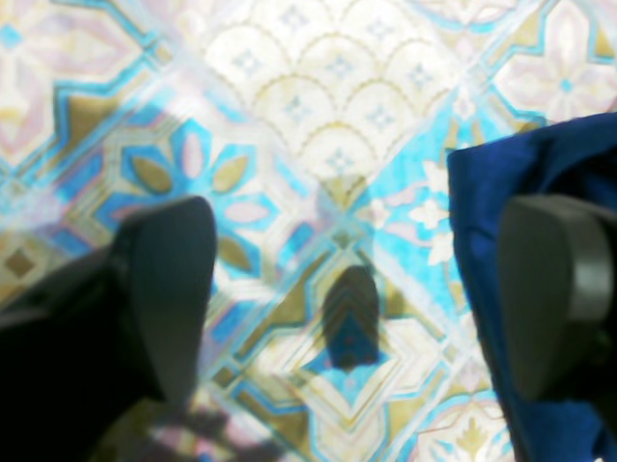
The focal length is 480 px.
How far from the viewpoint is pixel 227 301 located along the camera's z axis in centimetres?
20.1

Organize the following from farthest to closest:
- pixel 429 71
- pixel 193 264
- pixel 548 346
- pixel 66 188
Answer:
1. pixel 429 71
2. pixel 66 188
3. pixel 193 264
4. pixel 548 346

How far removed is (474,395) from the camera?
0.217m

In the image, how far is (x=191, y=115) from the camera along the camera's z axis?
204 millimetres

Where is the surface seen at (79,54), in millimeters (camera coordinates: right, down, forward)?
(-85, -66, 197)

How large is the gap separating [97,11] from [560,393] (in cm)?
20.7

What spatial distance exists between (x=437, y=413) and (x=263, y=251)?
0.359 feet

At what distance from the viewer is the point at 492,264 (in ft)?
0.702

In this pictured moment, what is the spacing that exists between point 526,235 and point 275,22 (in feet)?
0.540

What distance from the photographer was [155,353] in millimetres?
86

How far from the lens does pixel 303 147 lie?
211 mm

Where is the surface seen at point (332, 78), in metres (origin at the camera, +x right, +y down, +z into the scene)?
(0.011, -0.067, 0.215)

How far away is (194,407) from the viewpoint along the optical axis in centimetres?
19.6

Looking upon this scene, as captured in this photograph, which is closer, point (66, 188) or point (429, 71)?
point (66, 188)

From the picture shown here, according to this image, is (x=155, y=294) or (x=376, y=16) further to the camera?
(x=376, y=16)

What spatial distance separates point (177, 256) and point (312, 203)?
118 mm

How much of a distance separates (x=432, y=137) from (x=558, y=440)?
155 mm

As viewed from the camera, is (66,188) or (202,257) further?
(66,188)

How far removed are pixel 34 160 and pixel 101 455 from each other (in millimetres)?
113

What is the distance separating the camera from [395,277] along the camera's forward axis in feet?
0.705

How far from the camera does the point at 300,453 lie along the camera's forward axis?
7.91 inches

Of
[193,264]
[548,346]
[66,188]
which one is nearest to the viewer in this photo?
[548,346]

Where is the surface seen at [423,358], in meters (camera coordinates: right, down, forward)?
(0.053, 0.059, 0.214)
